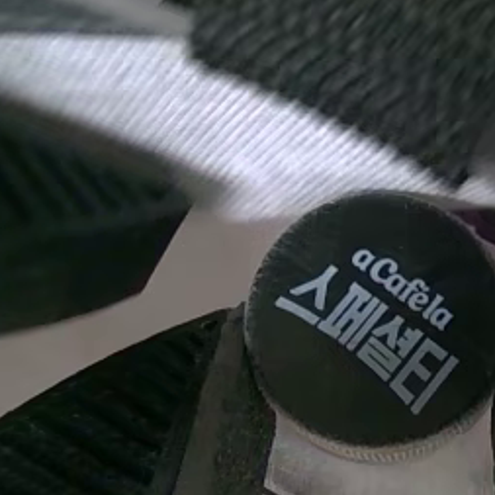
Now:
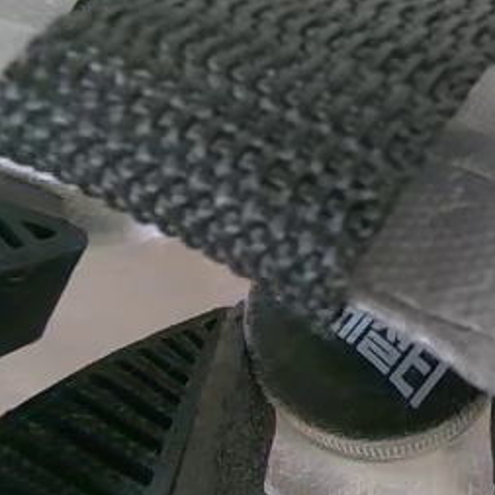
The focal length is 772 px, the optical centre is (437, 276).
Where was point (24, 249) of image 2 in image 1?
[135, 208]
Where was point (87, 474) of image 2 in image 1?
on the gripper
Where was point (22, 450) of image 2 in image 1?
on the gripper
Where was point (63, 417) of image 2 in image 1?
on the gripper
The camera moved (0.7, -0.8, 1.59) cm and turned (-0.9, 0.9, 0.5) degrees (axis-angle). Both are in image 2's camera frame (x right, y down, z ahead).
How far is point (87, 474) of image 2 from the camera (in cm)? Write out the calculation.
In image 1: it moves with the camera, so can't triangulate
Estimated depth ≈ 8.1 cm
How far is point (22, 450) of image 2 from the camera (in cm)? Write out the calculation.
In image 1: it moves with the camera, so can't triangulate
Estimated depth ≈ 8.3 cm
